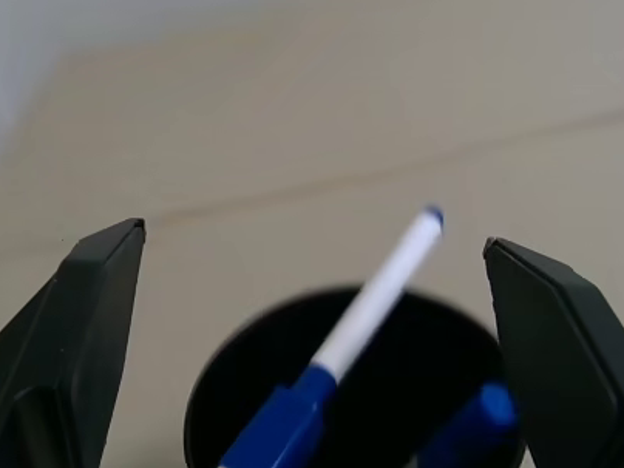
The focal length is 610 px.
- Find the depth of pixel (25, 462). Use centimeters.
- 7.3 centimeters
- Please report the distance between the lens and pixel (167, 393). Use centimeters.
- 31.8 centimeters
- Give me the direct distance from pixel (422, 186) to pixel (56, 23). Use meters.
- 0.691 meters
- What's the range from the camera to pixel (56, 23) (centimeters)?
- 85.8 centimeters
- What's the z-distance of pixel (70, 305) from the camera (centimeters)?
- 8.5 centimeters
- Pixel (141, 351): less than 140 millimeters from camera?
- No
